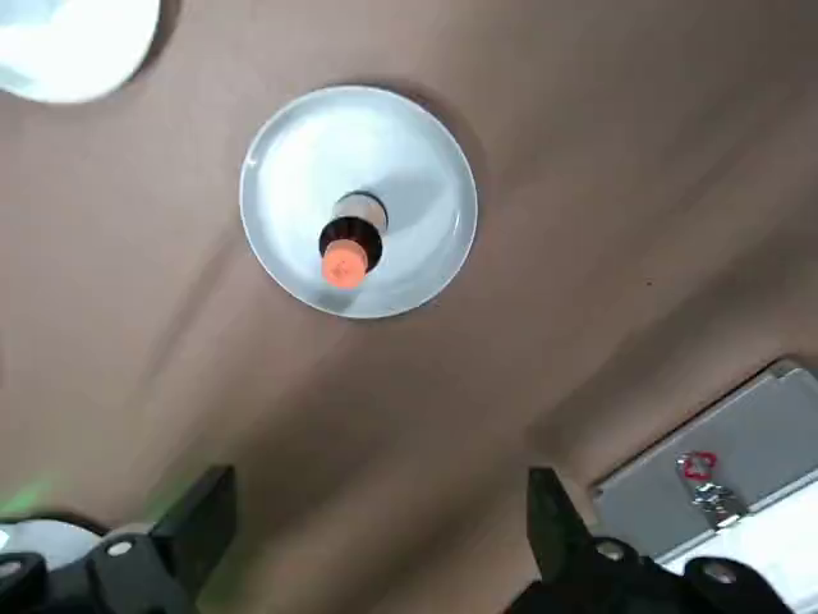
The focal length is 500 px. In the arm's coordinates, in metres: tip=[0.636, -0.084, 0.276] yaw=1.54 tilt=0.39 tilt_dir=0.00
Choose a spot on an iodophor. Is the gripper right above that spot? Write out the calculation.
Iodophor: pixel (348, 250)
Spot straight below the gripper: (401, 206)
Gap right in the picture ≈ -0.032 m
Gap up in the picture ≈ 0.001 m
Picture right, in the arm's axes = (cos(yaw), sin(yaw)) = (cos(1.54), sin(1.54)) = (0.031, 1.000)
Picture up, in the arm's axes = (-sin(yaw), cos(yaw)) = (-1.000, 0.031)
Move = gap right * picture right + gap up * picture up = -0.032 * (0.031, 1.000) + 0.001 * (-1.000, 0.031) = (-0.002, -0.032) m
New position = tip + move = (0.636, -0.084) + (-0.002, -0.032) = (0.634, -0.116) m
Distance to move = sqrt((-0.002)^2 + (-0.032)^2) = 0.032 m
Lined up (within 0.02 m)? 0.032 >= 0.02, so no
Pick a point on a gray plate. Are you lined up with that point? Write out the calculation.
Gray plate: pixel (422, 166)
Spot straight below the gripper: (401, 206)
Gap right in the picture ≈ 0.017 m
Gap up in the picture ≈ 0.032 m
Picture right, in the arm's axes = (cos(yaw), sin(yaw)) = (cos(1.54), sin(1.54)) = (0.031, 1.000)
Picture up, in the arm's axes = (-sin(yaw), cos(yaw)) = (-1.000, 0.031)
Move = gap right * picture right + gap up * picture up = 0.017 * (0.031, 1.000) + 0.032 * (-1.000, 0.031) = (-0.031, 0.018) m
New position = tip + move = (0.636, -0.084) + (-0.031, 0.018) = (0.605, -0.066) m
Distance to move = sqrt((-0.031)^2 + 0.018^2) = 0.036 m
Lined up (within 0.02 m)? 0.036 >= 0.02, so no
